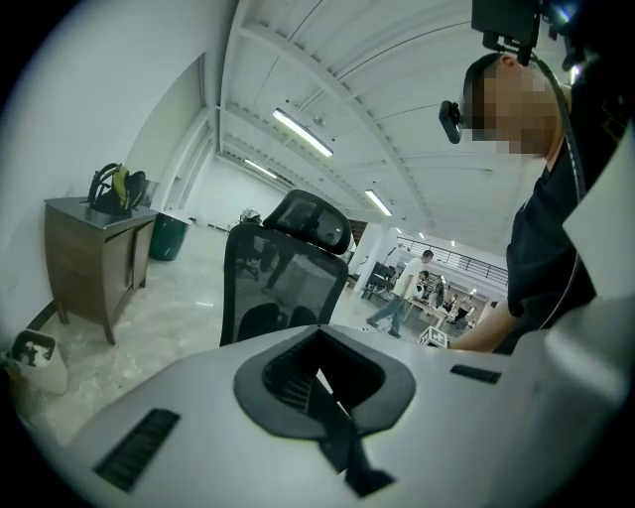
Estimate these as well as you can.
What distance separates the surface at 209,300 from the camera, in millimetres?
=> 1463
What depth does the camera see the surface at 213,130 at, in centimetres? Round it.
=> 260
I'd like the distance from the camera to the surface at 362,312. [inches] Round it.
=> 133
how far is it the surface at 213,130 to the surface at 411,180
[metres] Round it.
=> 4.63
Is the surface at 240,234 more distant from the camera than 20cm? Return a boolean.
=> True
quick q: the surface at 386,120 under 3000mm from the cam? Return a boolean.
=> True
